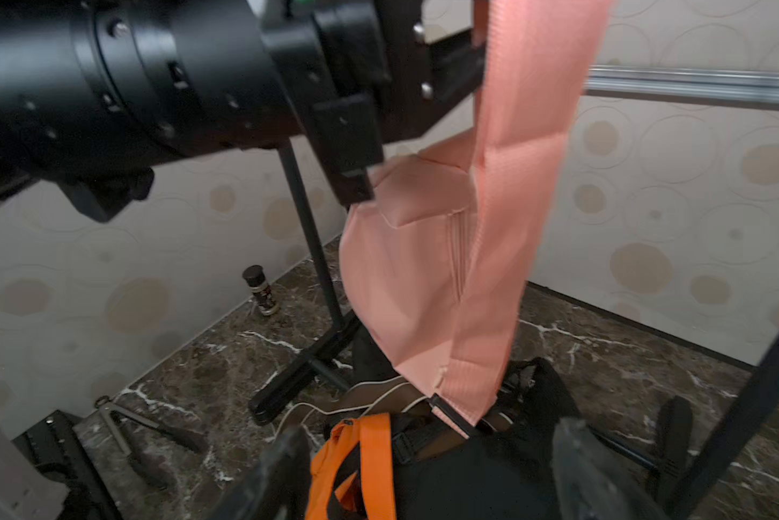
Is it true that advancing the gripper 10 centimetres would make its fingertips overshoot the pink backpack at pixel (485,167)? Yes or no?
yes

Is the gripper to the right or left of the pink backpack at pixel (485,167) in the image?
left

